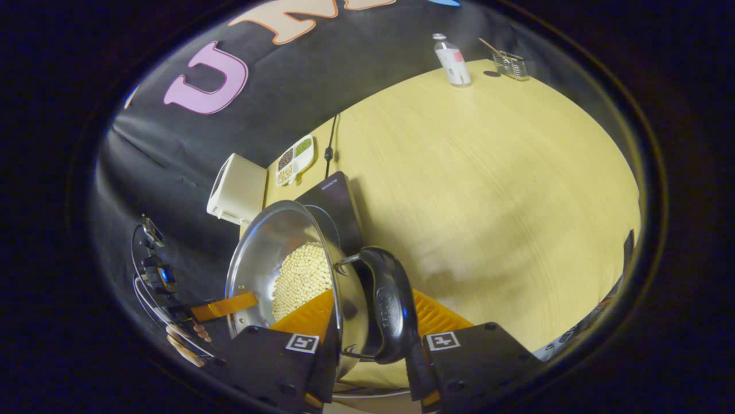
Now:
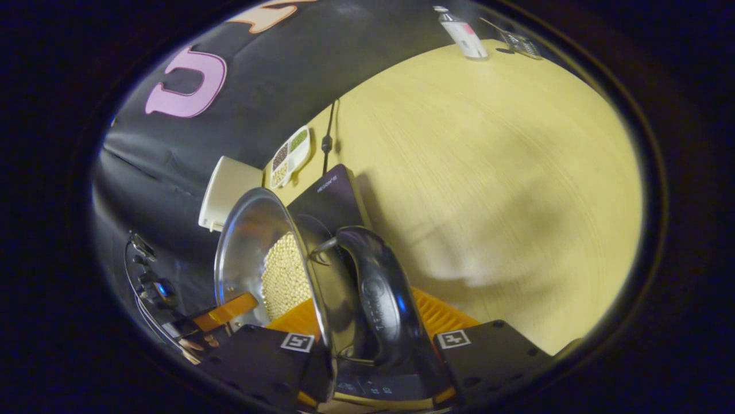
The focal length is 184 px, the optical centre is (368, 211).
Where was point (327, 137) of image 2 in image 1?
[329, 148]
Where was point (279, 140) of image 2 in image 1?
[284, 144]
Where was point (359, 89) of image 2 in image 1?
[358, 106]
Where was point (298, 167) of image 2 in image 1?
[302, 169]
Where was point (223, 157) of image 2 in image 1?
[233, 155]
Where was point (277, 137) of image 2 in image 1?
[282, 141]
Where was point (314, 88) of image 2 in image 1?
[320, 102]
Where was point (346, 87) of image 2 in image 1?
[347, 103]
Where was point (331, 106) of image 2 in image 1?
[332, 119]
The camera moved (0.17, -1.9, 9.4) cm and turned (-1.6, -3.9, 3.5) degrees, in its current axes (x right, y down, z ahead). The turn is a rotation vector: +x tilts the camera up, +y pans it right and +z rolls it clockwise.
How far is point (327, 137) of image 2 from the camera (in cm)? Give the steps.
In image 1: (329, 148)
Lens distortion: too large to triangulate
Estimated depth ≈ 31.8 cm
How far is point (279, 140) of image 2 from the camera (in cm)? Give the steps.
In image 1: (284, 144)
Lens distortion: too large to triangulate
Estimated depth ≈ 47.9 cm
